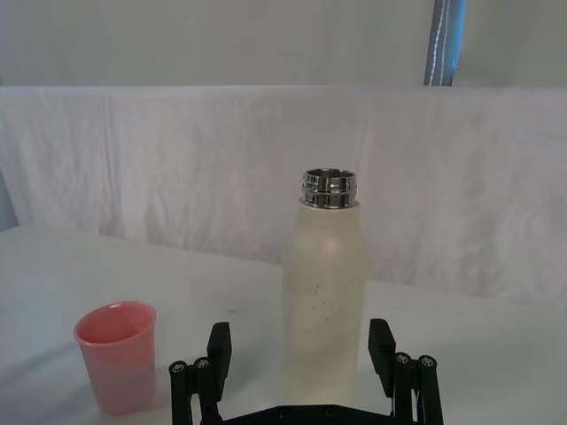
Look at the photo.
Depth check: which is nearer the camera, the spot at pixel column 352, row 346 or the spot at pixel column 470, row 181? spot at pixel column 352, row 346
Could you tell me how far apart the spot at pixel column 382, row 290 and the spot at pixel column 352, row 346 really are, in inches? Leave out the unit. 11.8
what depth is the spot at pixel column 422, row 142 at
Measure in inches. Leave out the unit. 21.9
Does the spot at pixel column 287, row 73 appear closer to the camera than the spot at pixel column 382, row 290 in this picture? no
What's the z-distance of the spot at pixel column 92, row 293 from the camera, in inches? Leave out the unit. 20.4
